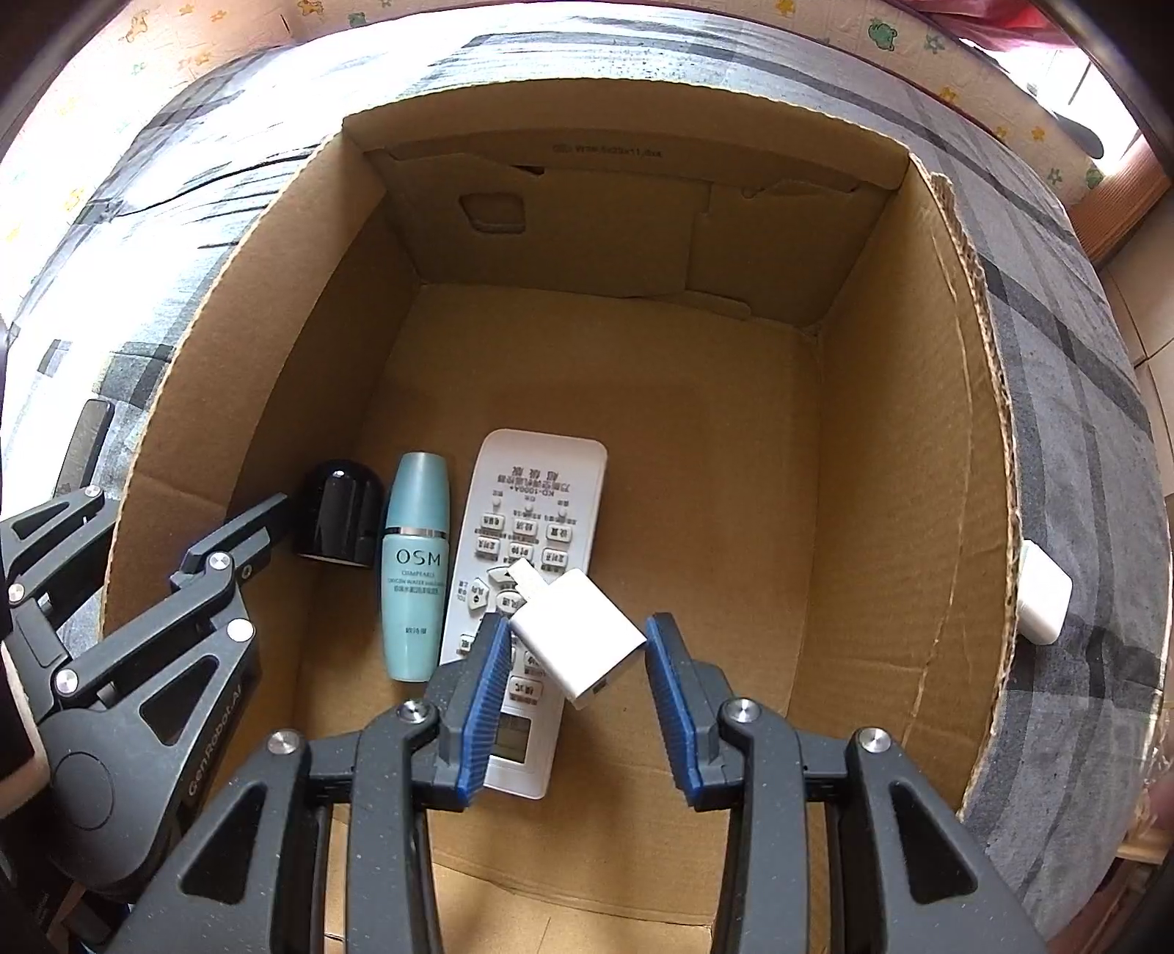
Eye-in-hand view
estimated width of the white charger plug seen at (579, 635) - 2.5 cm
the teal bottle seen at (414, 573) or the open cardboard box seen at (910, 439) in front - the open cardboard box
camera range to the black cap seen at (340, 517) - 15.8 cm
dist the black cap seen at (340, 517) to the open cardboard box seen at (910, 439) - 19.6 cm
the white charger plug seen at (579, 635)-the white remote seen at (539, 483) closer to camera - the white charger plug
